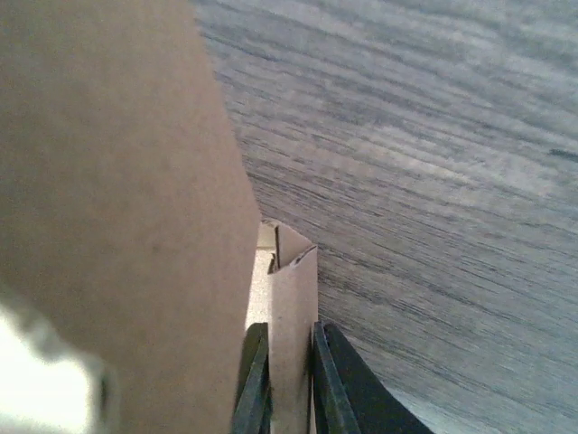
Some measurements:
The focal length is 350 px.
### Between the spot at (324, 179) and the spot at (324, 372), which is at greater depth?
spot at (324, 179)

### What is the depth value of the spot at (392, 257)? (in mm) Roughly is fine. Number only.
116

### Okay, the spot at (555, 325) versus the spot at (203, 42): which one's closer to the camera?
spot at (555, 325)

